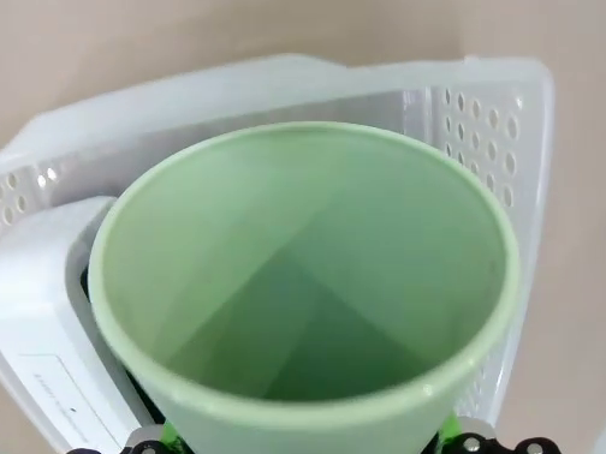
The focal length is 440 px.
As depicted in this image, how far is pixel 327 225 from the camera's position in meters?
0.133

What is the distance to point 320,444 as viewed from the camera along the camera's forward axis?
6.8 cm

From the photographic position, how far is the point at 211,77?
103mm

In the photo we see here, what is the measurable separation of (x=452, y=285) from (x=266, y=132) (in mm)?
65

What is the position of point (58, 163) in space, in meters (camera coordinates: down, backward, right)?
(-0.031, -0.179, -0.113)

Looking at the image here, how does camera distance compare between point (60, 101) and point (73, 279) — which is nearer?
point (73, 279)

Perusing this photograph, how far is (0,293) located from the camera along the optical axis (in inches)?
5.14

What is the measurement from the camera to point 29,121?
0.562 feet

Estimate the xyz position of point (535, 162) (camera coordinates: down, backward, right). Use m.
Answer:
(-0.020, -0.119, 0.071)

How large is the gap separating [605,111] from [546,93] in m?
0.125

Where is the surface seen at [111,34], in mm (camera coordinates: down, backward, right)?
(-82, -159, -79)

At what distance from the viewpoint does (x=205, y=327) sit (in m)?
0.129

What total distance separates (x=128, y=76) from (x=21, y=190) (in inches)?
2.88

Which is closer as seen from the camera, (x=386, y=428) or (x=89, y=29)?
(x=386, y=428)

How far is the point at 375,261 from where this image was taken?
0.130 metres

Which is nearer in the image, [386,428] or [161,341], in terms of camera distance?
[386,428]

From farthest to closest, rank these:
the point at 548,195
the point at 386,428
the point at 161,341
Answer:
the point at 548,195
the point at 161,341
the point at 386,428

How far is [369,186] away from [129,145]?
113 millimetres

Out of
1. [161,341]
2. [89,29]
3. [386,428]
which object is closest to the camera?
[386,428]

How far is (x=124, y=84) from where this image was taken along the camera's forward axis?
6.68 inches

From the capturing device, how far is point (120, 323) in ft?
0.246

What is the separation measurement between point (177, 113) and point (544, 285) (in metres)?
0.232

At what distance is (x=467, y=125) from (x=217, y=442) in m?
0.138
